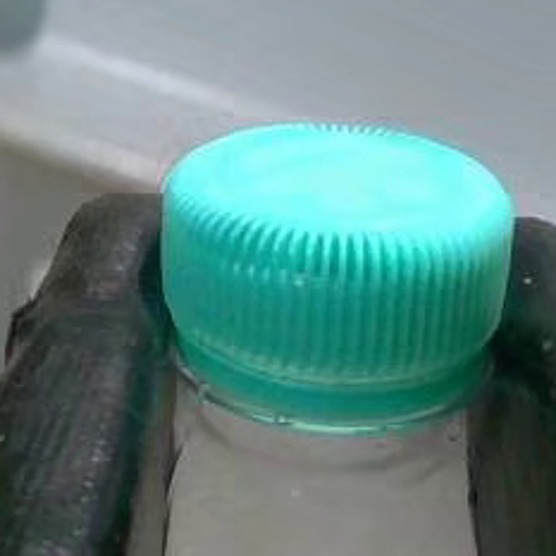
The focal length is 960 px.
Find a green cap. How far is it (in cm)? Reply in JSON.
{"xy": [337, 256], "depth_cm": 7.0}
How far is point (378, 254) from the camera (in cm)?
7.0
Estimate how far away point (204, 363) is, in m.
0.078
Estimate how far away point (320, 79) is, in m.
0.354
